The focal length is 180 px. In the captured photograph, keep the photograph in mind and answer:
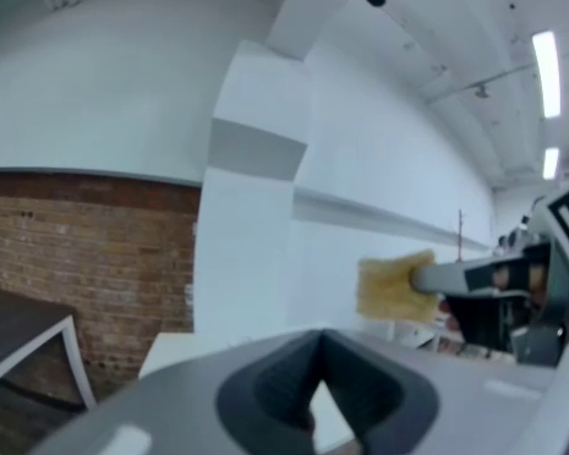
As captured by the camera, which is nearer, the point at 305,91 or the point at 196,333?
the point at 196,333

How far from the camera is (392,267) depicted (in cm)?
15.8

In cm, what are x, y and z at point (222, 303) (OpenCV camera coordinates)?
(-27.6, 32.4, 75.5)

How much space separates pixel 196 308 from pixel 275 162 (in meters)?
0.721

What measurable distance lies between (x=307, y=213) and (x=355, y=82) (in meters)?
1.191

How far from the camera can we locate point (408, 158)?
1380 millimetres

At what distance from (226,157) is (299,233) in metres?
0.581

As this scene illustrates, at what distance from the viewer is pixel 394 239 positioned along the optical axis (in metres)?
1.419

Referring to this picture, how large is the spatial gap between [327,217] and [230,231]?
25.60 inches

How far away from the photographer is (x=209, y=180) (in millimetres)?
780

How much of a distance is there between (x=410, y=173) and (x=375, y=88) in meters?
0.844

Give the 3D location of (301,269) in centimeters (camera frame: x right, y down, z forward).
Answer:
(10.0, 25.6, 109.2)

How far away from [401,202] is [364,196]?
17.34 inches

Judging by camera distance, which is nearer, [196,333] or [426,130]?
[196,333]

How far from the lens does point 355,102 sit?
1197 mm

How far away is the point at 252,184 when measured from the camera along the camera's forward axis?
84.0 cm

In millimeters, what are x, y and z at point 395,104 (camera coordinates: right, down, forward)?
(1033, -1238, 1415)

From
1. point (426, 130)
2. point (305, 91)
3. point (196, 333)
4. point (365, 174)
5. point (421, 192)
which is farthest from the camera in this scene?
point (426, 130)

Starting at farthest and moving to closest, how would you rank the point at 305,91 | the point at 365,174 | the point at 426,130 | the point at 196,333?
the point at 426,130
the point at 365,174
the point at 305,91
the point at 196,333

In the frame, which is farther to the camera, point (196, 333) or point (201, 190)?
point (201, 190)

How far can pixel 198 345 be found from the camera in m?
0.606

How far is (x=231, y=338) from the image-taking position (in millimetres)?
696

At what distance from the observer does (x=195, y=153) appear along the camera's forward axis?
0.814 meters
